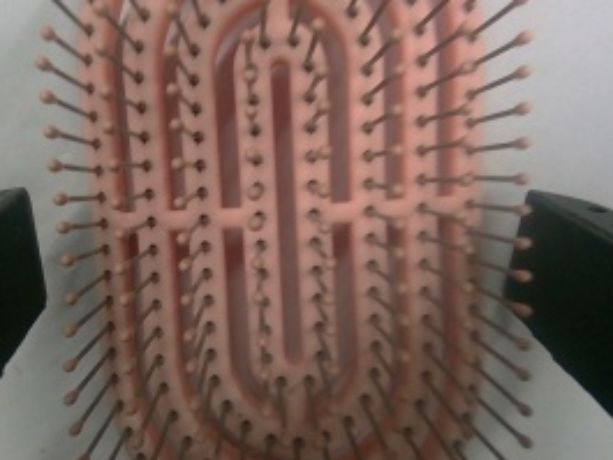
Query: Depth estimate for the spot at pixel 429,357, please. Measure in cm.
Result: It's roughly 9.0 cm from the lens.
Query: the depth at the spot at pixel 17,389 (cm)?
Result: 9.6 cm from the camera.
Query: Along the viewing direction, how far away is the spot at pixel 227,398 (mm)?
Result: 86 mm, roughly.
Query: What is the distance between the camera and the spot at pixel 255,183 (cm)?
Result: About 8.5 cm from the camera.
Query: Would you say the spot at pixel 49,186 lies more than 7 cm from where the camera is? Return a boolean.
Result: true
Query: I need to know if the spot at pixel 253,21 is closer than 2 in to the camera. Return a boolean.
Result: false
